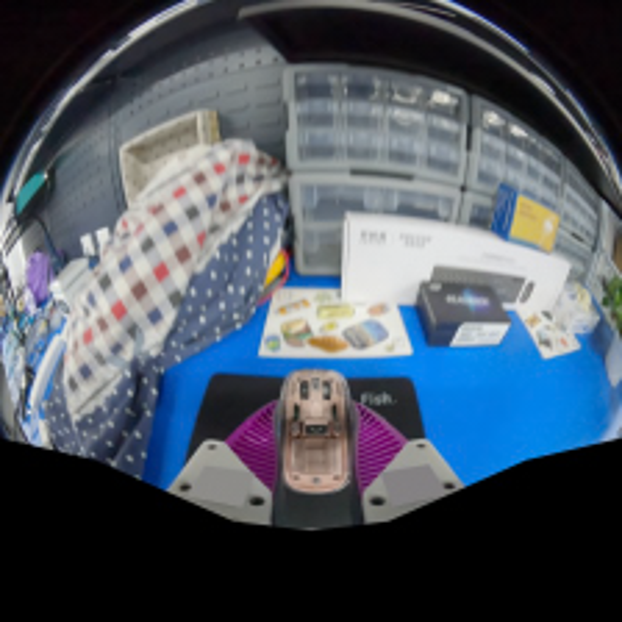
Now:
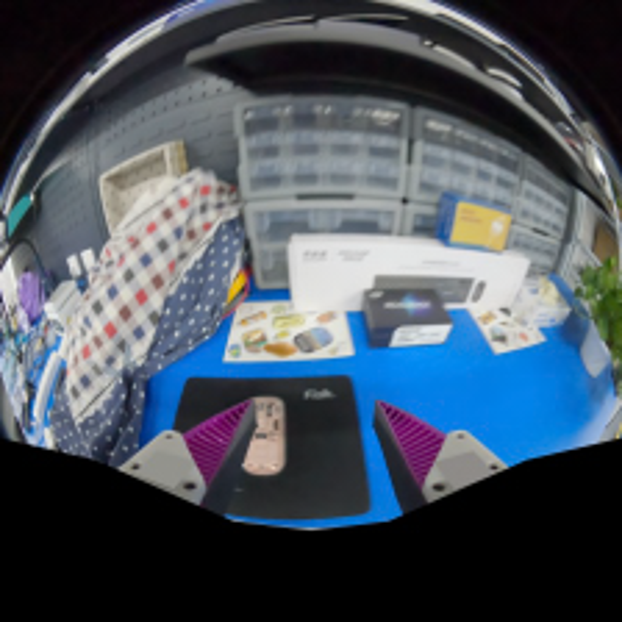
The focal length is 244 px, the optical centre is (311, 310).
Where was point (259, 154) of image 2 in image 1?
[310, 121]
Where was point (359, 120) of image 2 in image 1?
[419, 99]
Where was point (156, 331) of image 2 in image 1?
[177, 315]
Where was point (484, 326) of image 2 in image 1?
[531, 329]
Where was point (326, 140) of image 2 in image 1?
[385, 115]
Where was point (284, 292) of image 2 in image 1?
[328, 280]
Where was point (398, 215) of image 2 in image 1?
[457, 203]
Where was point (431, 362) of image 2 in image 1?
[489, 364]
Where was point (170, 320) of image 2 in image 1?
[195, 303]
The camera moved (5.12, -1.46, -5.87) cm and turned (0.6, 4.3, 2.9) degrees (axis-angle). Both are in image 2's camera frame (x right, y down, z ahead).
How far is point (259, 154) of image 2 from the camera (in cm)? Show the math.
In image 1: (310, 121)
Lens distortion: too large to triangulate
Depth ≈ 33.6 cm
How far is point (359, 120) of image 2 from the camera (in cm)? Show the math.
In image 1: (419, 99)
Lens distortion: too large to triangulate
Depth ≈ 29.3 cm
